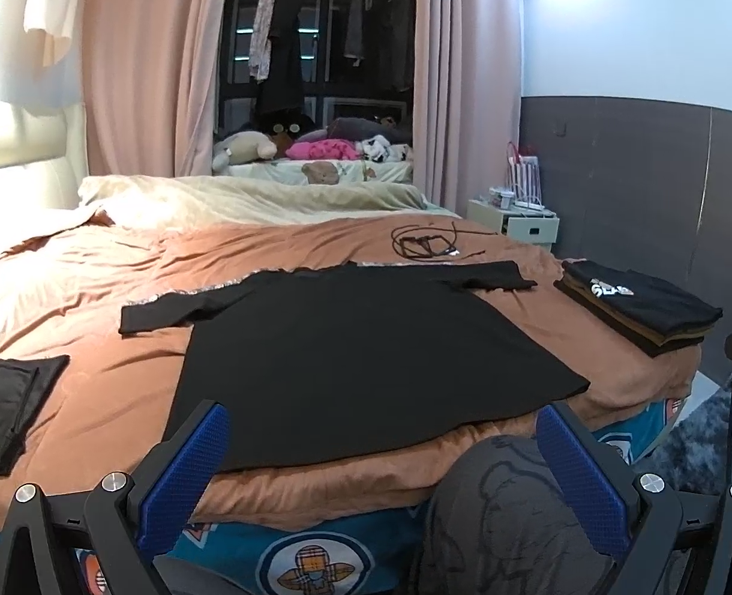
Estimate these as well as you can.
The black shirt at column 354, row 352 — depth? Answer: about 0.55 m
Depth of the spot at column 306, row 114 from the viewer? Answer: about 2.53 m
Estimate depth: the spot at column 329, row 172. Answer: about 1.92 m
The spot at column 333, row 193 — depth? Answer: about 1.50 m
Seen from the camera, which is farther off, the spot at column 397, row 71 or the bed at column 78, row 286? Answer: the spot at column 397, row 71
